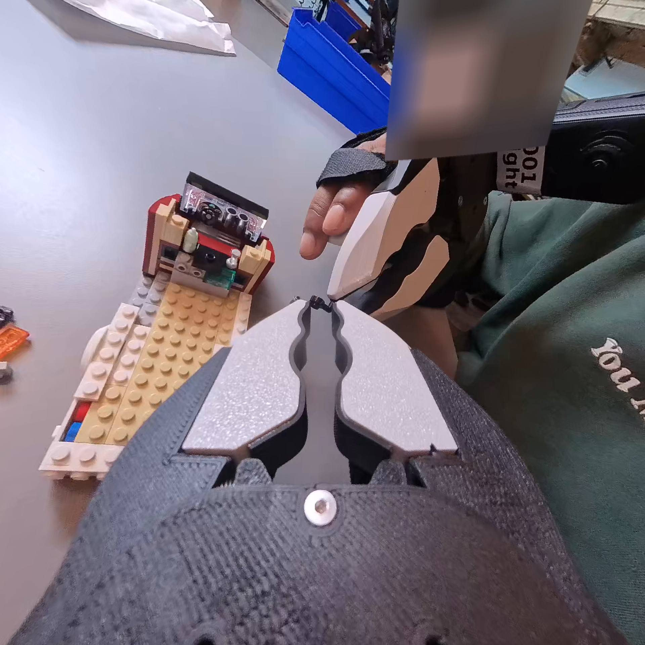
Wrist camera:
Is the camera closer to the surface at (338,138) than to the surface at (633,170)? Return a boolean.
false
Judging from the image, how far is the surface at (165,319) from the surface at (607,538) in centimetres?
approx. 29.1 centimetres
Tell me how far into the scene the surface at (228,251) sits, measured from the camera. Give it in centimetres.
approx. 16.5 centimetres
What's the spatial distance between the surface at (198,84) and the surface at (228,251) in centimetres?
approx. 30.4 centimetres
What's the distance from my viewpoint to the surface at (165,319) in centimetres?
approx. 14.5 centimetres
